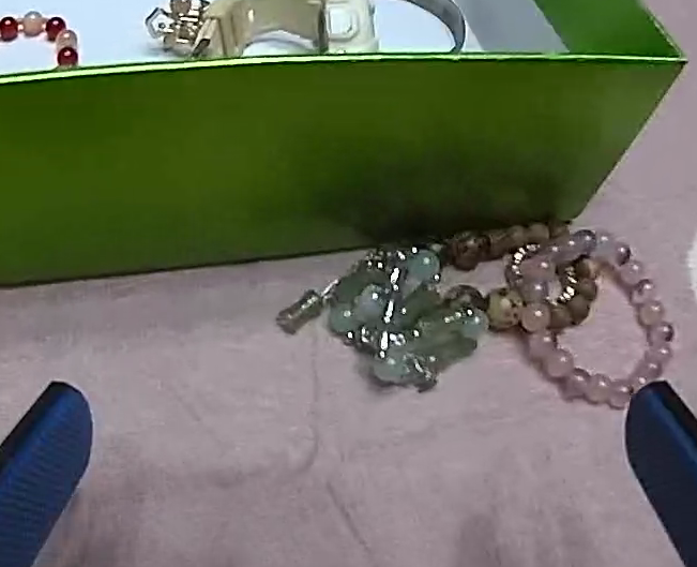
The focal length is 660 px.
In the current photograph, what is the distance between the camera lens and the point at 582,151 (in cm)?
17.6

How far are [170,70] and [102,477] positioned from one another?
9.4 centimetres

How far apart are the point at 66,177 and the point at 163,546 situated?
8.5 cm

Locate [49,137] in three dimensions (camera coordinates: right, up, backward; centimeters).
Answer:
(-6.0, 2.8, -11.9)

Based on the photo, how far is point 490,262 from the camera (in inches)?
7.81

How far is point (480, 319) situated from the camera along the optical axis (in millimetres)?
175

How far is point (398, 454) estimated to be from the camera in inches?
6.37

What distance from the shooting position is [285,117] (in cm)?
13.3

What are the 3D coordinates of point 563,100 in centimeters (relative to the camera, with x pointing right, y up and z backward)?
(5.4, 4.4, -15.3)

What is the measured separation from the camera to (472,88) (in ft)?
0.458

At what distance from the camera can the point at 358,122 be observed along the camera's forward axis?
14.0cm

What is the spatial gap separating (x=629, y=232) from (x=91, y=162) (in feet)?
0.580

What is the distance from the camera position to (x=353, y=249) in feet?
0.618

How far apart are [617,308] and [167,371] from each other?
137 mm

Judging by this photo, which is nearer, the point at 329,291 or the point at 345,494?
the point at 345,494

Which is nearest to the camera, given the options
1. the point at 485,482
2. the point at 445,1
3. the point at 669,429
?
the point at 669,429

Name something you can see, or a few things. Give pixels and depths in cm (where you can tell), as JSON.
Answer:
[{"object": "metal bangle", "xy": [419, 1]}, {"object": "green box", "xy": [140, 161], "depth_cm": 13.3}, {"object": "red bead bracelet", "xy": [25, 40]}, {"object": "cream bracelet", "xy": [291, 21]}]

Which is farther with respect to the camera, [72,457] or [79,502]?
[79,502]
